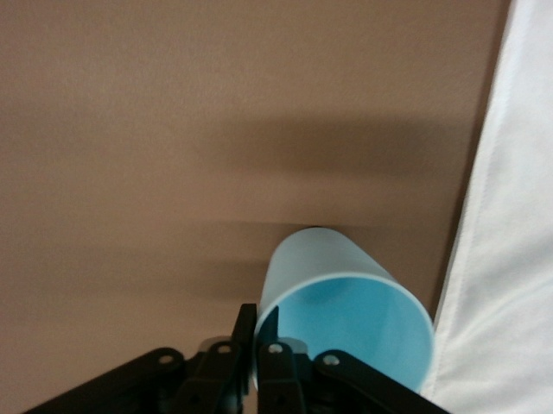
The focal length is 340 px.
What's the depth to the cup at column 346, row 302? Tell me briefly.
20.9 centimeters from the camera.

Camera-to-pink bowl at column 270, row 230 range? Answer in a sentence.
I'd need a view that shows the pink bowl, and this one doesn't.

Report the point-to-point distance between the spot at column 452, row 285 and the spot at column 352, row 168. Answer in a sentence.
It comes to 10.3 centimeters.

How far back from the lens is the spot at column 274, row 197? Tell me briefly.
Around 20.1 centimeters.

